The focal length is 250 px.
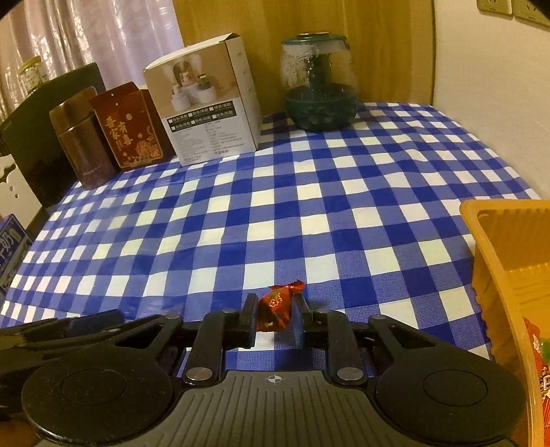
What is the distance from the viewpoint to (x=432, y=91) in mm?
422

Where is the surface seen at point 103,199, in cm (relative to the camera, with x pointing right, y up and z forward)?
(-29.9, 6.8, 37.6)

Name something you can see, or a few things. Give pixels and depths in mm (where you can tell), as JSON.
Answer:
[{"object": "red wrapped candy", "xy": [275, 306], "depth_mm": 135}, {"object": "checked tablecloth", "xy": [309, 193], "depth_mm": 287}, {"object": "orange plastic tray", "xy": [505, 275]}]

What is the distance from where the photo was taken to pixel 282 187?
303mm

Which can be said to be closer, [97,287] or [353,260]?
[353,260]

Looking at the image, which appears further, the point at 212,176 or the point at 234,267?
the point at 212,176

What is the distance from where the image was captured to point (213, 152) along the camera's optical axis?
0.381m

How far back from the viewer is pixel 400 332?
0.256 feet

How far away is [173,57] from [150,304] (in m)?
0.314

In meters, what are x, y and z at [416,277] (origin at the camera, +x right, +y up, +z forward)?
(0.118, -0.033, 0.189)

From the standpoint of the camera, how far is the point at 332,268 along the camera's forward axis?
213mm

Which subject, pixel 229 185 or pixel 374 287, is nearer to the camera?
pixel 374 287

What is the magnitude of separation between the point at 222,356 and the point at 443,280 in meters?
0.195

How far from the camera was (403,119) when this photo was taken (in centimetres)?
39.4

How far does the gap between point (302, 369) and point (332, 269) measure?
3.45 inches

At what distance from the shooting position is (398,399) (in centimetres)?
4.5

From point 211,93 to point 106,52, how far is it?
1.277m

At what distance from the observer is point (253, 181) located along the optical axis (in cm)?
32.4
